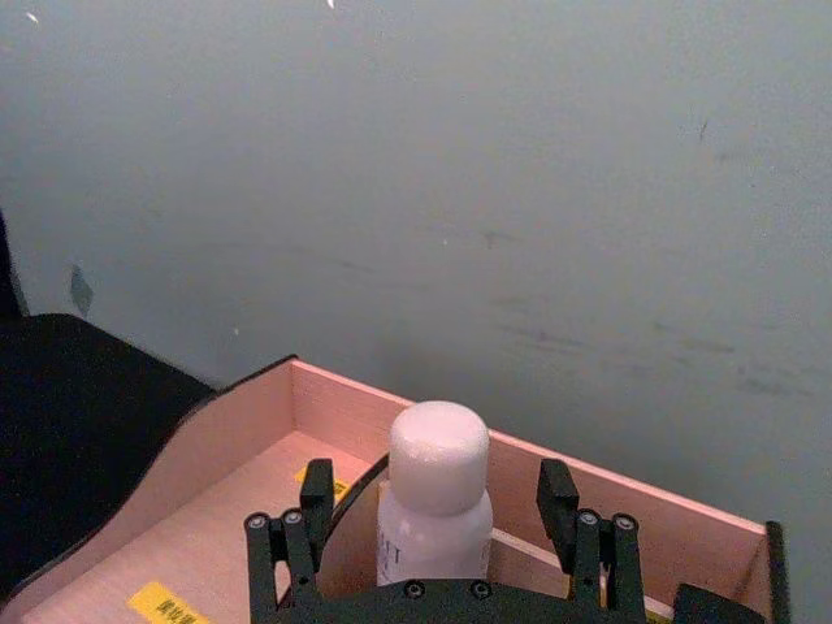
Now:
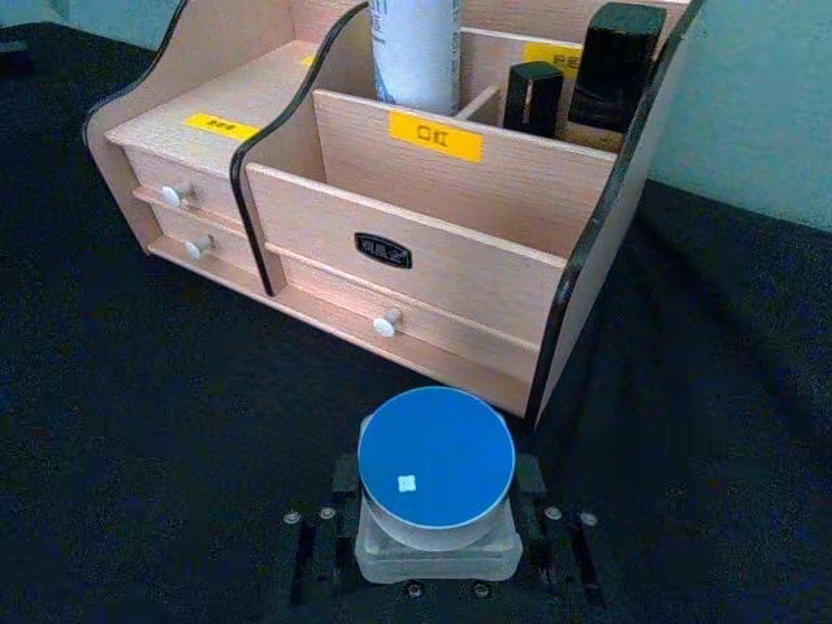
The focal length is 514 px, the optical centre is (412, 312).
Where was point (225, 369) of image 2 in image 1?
out of view
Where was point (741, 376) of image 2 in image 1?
out of view
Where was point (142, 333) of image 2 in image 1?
out of view
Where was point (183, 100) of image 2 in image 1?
[142, 547]
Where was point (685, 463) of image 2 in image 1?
out of view
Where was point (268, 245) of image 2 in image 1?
out of view
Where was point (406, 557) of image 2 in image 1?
out of view
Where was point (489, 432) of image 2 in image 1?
out of view
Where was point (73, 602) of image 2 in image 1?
out of view
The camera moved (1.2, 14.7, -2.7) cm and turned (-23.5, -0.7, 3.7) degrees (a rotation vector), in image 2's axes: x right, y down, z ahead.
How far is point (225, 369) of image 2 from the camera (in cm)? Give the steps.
In image 1: out of view, so can't triangulate
Depth by eye ≈ 27.3 cm
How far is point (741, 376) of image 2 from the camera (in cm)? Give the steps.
In image 1: out of view, so can't triangulate
Depth by eye ≈ 25.4 cm
